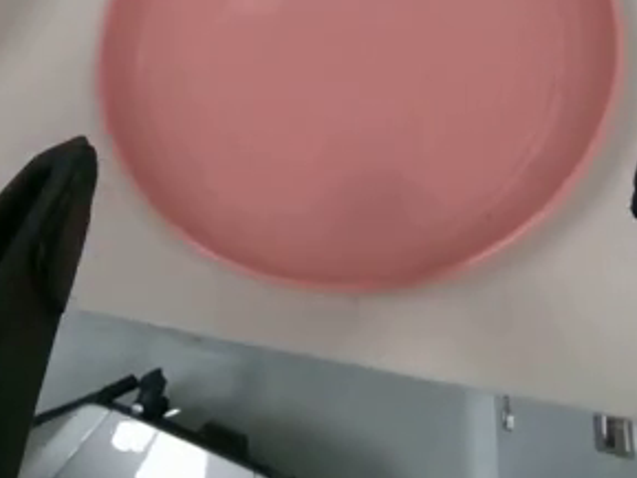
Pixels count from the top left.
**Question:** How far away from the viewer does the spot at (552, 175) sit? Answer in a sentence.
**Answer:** The distance between the camera and the spot at (552, 175) comes out to 222 mm.

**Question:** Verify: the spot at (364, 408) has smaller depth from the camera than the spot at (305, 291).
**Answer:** No.

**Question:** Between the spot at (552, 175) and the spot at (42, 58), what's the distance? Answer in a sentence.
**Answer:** distance from the spot at (552, 175) to the spot at (42, 58) is roughly 192 mm

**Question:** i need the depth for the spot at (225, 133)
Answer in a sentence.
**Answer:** The distance from the camera to the spot at (225, 133) is 256 mm.

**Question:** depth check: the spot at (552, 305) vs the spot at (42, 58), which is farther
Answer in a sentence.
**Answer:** Ranking the spot at (552, 305) and the spot at (42, 58) by depth, the farther comes out as the spot at (42, 58).

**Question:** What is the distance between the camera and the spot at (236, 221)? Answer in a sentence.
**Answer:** The estimated depth of the spot at (236, 221) from the camera is 242 mm.

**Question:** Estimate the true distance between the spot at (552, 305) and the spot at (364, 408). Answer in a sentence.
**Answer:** Taking depth into account, the spot at (552, 305) and the spot at (364, 408) are 779 mm apart.

